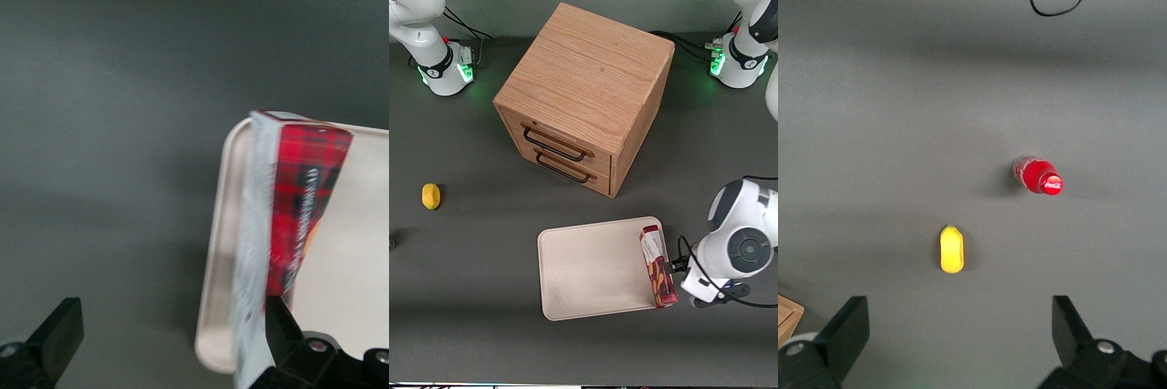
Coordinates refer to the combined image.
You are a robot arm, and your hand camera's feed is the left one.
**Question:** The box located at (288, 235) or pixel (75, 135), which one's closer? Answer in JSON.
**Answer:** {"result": "box located at (288, 235)"}

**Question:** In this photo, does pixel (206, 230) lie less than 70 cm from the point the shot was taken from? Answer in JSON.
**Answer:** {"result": true}

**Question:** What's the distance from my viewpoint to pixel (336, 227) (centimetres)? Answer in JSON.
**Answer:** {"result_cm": 29.5}

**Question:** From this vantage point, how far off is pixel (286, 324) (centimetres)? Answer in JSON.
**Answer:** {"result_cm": 11.8}

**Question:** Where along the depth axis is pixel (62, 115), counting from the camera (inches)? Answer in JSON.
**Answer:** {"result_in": 10.6}

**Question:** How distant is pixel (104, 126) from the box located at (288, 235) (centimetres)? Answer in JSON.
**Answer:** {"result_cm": 18.3}

